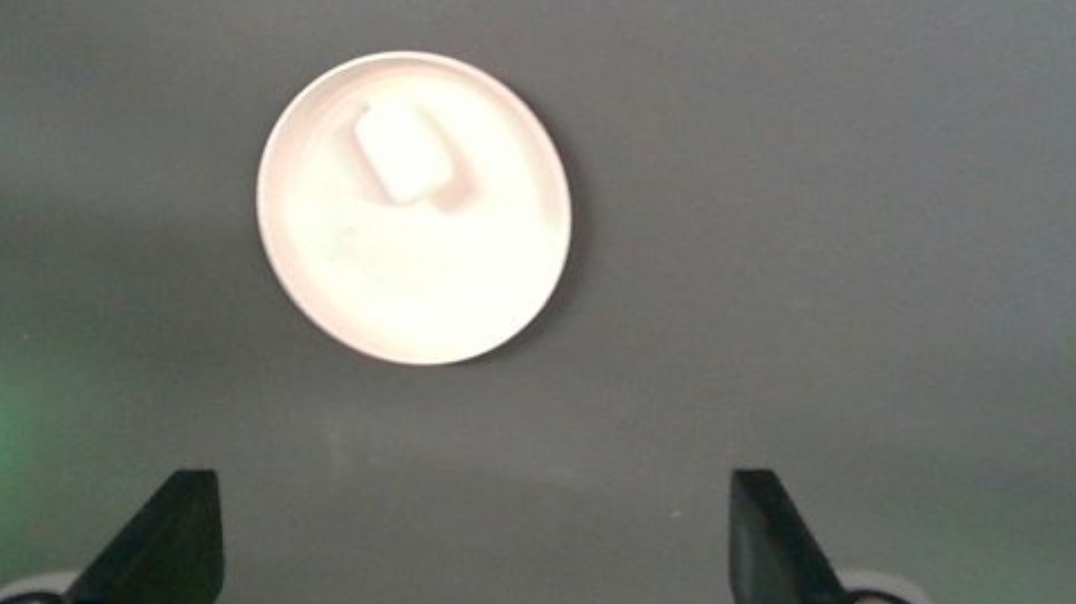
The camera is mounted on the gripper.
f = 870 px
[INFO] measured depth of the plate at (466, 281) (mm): 554
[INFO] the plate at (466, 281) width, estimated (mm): 198
